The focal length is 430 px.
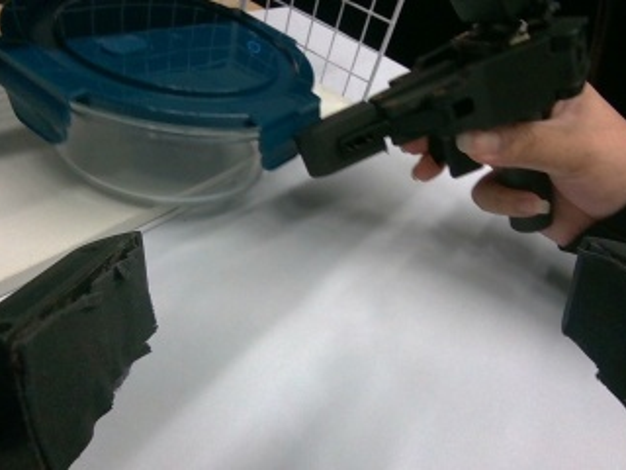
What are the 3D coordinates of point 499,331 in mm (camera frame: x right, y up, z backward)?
(111, -58, -251)

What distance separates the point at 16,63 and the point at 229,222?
0.125m

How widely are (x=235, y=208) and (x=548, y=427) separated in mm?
208

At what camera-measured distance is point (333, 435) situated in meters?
0.179

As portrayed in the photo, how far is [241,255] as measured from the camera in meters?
0.237

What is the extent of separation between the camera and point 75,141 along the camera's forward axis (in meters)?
0.205

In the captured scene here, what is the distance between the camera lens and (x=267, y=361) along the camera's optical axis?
0.641 feet

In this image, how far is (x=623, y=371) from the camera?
75 millimetres

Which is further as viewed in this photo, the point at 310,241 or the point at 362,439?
the point at 310,241

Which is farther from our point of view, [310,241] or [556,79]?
[310,241]

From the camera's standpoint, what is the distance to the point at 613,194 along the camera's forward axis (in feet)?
0.747

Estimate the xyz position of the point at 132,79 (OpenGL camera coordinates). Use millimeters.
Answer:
(-84, 72, -197)

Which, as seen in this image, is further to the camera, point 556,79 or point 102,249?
point 556,79

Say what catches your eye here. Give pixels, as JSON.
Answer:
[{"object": "lid", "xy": [157, 59]}]

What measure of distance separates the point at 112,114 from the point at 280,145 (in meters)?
0.078

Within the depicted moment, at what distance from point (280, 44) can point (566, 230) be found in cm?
20.8

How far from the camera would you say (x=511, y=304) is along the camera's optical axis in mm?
272

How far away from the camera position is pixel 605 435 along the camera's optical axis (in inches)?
8.57
